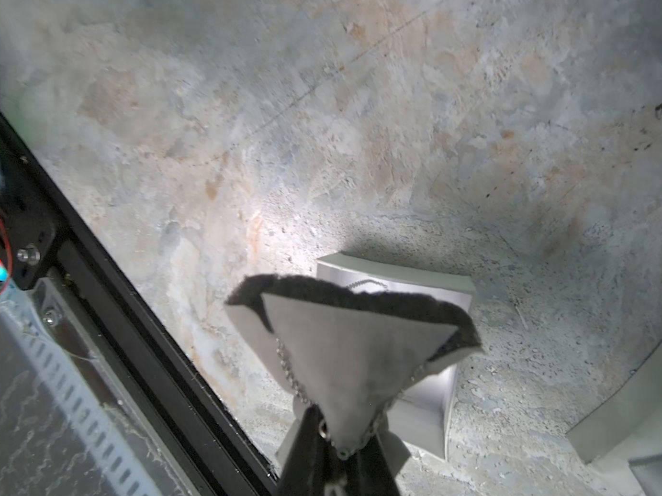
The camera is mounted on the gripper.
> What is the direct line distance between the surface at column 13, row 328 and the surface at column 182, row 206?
20.3 centimeters
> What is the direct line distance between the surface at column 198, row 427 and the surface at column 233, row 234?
12.8 centimeters
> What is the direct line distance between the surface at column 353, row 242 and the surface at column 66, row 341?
24.5 centimeters
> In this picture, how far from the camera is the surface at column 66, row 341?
25.6 centimeters
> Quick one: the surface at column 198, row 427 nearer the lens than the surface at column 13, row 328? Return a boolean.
true
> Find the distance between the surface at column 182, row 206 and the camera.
21.7 centimeters
